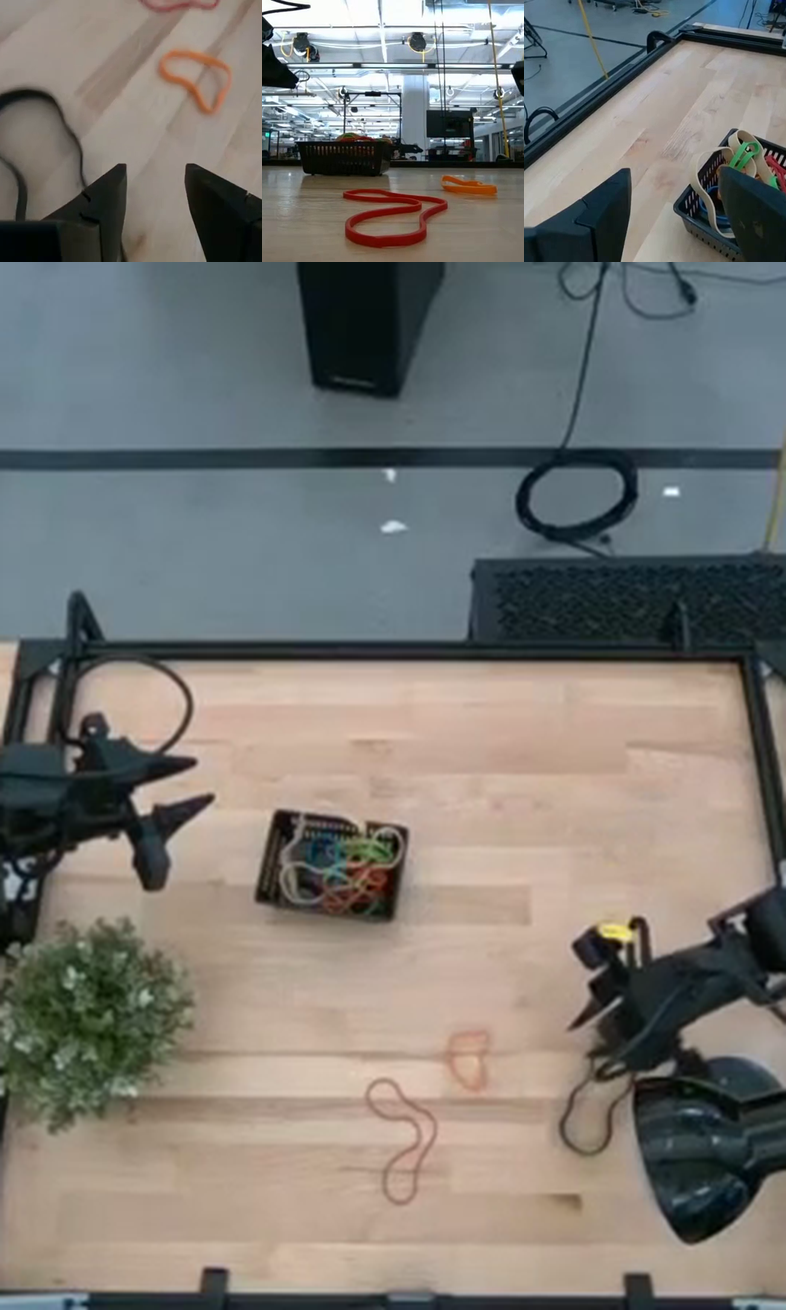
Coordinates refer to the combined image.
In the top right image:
<question>Find the left/right offset of the bin at pixel (706, 231) relative to the tips of the gripper.</question>
<answer>From here, 0.040 meters right.</answer>
<question>In the direction the gripper is pointing, how far off is the bin at pixel (706, 231)?</question>
<answer>0.074 meters.</answer>
